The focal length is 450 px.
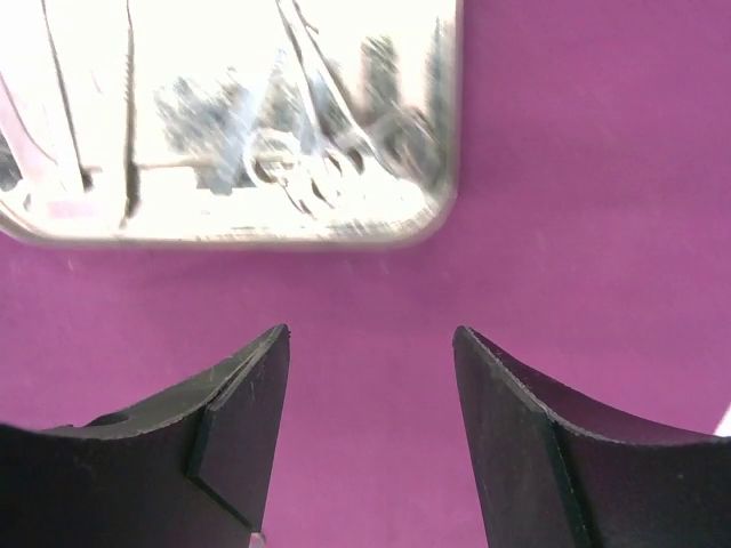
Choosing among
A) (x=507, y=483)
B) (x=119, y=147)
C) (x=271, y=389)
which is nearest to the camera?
(x=507, y=483)

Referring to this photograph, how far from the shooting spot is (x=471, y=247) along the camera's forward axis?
0.210 meters

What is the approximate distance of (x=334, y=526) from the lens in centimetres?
34.0

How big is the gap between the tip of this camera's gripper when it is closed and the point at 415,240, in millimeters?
76

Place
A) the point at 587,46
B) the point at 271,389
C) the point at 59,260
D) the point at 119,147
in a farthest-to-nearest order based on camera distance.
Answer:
the point at 59,260 > the point at 119,147 > the point at 587,46 > the point at 271,389

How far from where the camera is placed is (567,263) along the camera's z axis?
0.207 meters

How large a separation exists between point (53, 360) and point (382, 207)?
0.827ft

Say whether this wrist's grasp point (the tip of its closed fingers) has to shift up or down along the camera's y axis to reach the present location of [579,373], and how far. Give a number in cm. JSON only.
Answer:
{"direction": "down", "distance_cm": 3.1}

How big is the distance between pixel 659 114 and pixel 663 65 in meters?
0.018

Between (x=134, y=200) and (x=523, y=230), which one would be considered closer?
(x=523, y=230)

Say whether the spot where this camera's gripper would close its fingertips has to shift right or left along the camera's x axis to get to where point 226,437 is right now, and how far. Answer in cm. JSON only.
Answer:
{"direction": "left", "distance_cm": 2.7}

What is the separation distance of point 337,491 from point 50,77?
0.295 m

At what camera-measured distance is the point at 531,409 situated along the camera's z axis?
7.8cm

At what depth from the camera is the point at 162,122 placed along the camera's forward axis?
20.4 cm

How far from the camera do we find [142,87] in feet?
0.648

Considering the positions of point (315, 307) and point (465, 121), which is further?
point (315, 307)

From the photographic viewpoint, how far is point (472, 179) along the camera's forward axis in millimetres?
195

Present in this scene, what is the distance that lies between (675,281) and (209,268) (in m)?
0.228

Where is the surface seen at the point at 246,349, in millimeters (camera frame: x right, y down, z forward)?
(-33, 18, 117)

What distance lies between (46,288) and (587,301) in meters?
0.302

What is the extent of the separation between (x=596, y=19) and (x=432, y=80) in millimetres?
62

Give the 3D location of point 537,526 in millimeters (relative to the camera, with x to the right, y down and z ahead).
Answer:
(27, 41, 74)

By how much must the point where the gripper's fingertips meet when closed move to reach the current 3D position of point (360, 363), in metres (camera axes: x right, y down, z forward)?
(-0.007, 0.029, 0.105)

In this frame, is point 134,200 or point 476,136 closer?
point 476,136

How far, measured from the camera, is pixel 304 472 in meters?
0.313

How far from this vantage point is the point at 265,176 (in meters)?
0.208

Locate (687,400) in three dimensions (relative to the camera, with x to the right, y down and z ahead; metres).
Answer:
(0.165, 0.063, 0.234)
